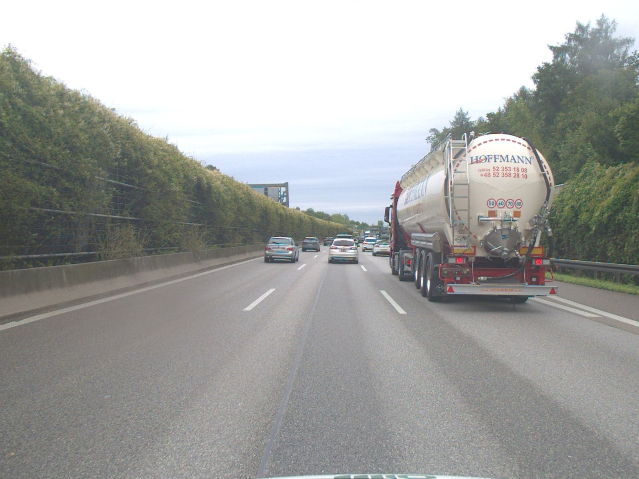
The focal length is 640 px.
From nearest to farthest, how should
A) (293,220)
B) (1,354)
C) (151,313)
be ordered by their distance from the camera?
1. (1,354)
2. (151,313)
3. (293,220)

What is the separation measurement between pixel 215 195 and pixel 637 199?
19.5 metres

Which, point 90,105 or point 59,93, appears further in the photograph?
point 90,105

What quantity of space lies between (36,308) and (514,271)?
31.4 ft

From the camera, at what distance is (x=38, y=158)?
556 inches

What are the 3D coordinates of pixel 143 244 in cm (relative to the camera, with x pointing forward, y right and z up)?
(2217, -595, -16)

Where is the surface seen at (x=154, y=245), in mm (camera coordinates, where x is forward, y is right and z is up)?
(23764, -5972, -209)

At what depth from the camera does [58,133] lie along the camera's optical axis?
14985 mm

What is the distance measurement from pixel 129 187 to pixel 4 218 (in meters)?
8.64

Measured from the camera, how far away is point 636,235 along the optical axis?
23132mm

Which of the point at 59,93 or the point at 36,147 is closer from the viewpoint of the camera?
the point at 36,147

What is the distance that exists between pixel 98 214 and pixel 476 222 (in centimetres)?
1140

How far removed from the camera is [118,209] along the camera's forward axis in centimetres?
2038

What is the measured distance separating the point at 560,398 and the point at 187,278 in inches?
737

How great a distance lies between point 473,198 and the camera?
42.5ft

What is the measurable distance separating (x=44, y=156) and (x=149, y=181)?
7894 millimetres

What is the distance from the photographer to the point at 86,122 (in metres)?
17.4

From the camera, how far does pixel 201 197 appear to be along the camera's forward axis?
31.9 m

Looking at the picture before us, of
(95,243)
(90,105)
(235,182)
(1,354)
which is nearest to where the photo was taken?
(1,354)

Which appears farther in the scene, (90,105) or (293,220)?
(293,220)

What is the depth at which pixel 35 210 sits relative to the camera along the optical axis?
1417cm

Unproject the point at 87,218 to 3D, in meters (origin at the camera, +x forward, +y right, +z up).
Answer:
(17.71, -6.25, 0.55)

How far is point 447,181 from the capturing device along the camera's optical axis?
1388 centimetres
